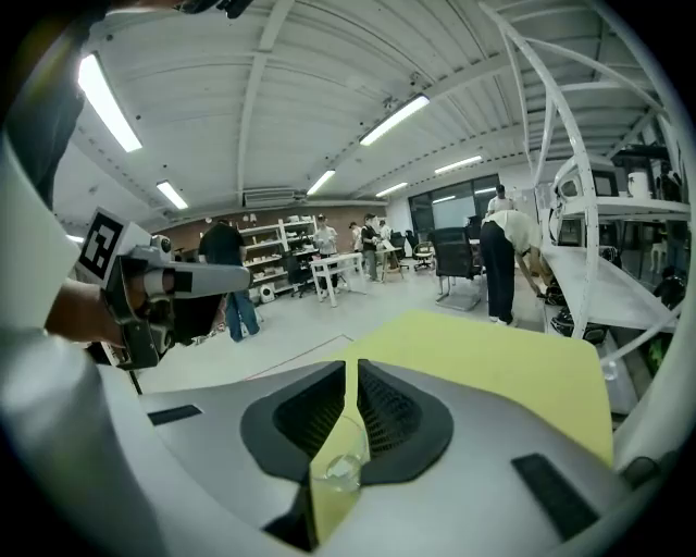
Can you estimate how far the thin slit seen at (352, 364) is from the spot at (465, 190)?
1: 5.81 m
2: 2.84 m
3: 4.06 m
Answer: 1: 5.81 m
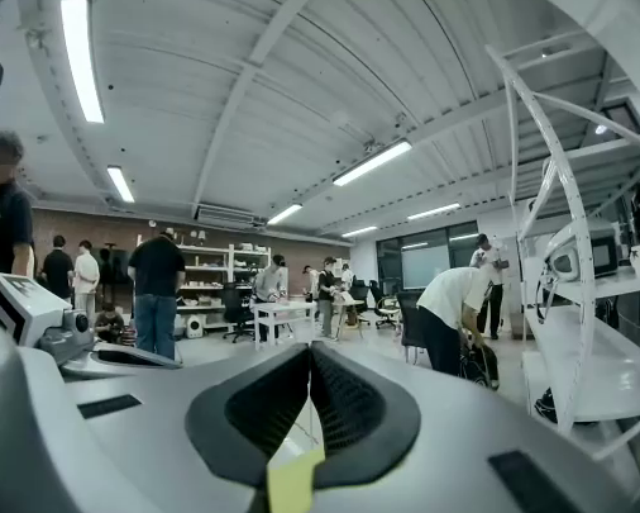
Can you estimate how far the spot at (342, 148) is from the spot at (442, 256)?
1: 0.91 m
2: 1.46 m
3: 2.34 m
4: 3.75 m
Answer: 4: 3.75 m
